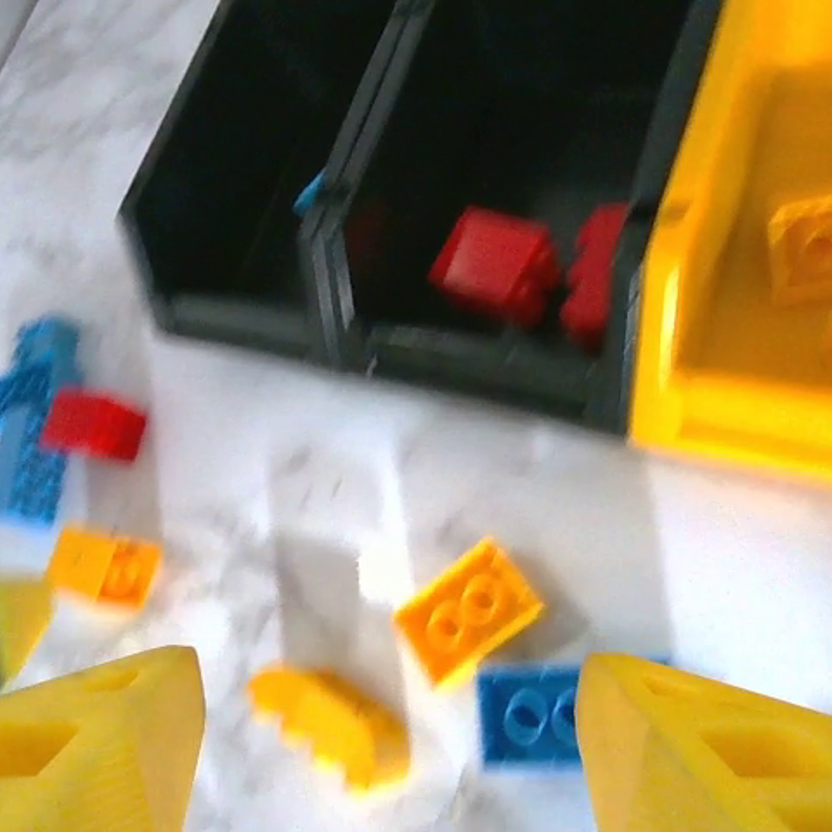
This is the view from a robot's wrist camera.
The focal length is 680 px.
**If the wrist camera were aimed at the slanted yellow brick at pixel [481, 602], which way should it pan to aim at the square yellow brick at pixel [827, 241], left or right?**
right

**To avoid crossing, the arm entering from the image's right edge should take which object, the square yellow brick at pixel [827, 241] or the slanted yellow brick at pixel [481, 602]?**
the square yellow brick

